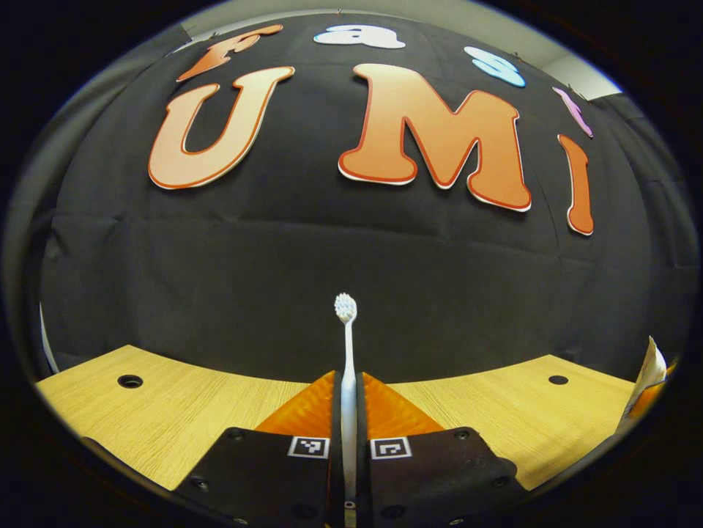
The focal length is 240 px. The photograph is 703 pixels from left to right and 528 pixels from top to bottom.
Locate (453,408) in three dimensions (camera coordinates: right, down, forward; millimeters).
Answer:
(189, 301, 323)

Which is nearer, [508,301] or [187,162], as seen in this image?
[187,162]

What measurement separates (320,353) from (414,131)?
476mm

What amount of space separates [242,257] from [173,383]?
1.078 ft

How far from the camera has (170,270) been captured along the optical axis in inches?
13.72

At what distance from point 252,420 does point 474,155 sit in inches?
25.38

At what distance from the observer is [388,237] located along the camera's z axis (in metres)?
0.369

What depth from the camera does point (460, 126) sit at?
0.340 meters

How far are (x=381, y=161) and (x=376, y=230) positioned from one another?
0.425ft

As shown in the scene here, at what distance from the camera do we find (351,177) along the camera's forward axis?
345mm

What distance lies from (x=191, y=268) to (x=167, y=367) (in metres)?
0.276

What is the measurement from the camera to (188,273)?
352mm

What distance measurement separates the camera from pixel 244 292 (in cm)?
36.5

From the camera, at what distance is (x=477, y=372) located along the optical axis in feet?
1.431

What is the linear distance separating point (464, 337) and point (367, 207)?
0.340 m

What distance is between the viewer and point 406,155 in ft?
1.132

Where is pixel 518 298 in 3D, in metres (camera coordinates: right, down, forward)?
(0.366, 0.084, 0.412)

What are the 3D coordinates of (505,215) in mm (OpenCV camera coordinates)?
(303, -108, 380)

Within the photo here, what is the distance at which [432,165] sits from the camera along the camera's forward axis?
13.74 inches
